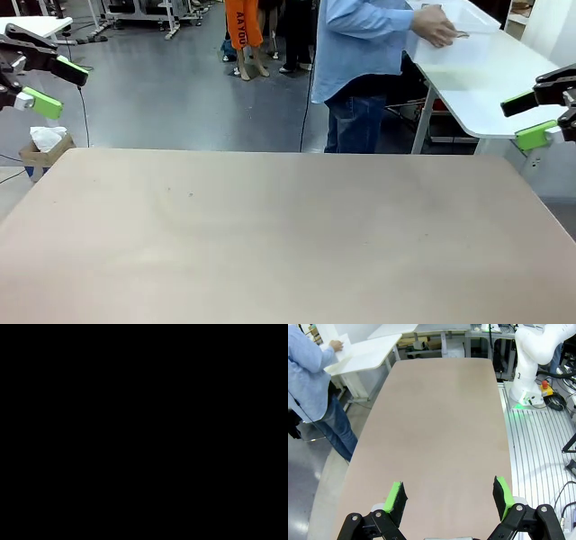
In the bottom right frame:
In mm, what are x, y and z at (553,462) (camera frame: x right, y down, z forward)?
(561, 128, 606)

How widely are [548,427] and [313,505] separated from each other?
7.222 feet

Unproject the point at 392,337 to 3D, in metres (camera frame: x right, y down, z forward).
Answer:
(-0.381, -0.922, 1.322)

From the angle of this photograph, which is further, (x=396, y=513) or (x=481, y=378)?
(x=481, y=378)

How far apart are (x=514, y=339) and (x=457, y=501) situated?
75.56 inches

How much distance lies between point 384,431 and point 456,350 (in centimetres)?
183.2

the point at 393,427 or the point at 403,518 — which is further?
the point at 393,427

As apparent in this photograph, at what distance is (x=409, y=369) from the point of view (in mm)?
904

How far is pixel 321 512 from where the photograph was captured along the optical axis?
4.277 ft

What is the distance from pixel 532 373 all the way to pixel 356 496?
95.7 cm

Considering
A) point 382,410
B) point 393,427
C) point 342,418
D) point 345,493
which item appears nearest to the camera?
point 345,493

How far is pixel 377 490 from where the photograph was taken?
51.4 cm

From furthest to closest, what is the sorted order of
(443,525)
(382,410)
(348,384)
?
1. (348,384)
2. (382,410)
3. (443,525)

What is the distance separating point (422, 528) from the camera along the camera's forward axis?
1.409 feet

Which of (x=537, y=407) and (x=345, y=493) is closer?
(x=345, y=493)

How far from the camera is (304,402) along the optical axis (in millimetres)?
741

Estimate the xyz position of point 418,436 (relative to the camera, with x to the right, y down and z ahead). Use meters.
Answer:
(-0.054, 0.005, 0.620)

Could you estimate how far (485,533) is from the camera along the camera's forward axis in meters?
0.396

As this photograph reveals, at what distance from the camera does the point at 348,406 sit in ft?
7.320

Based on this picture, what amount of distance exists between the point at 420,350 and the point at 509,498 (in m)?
2.699

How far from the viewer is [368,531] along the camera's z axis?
0.284 feet

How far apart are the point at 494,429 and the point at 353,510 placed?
592 millimetres

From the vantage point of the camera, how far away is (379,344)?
4.147 ft
